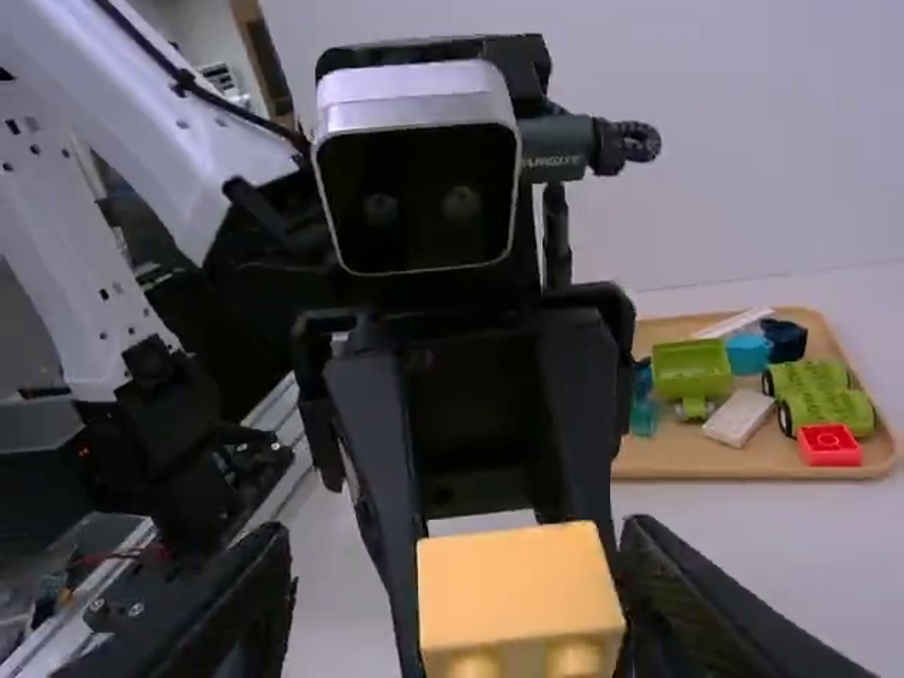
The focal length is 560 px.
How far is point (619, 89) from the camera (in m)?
0.66
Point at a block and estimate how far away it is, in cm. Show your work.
Location: (521, 601)
Edge pixels: (418, 599), (617, 599)
Size in the image = 617 - 418 = 199 px
Real size: about 3.1 cm
Depth = focal length * real size / size in the image = 560 * 3.1 / 199 = 8.7 cm
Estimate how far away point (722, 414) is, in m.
0.47
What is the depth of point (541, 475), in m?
0.16
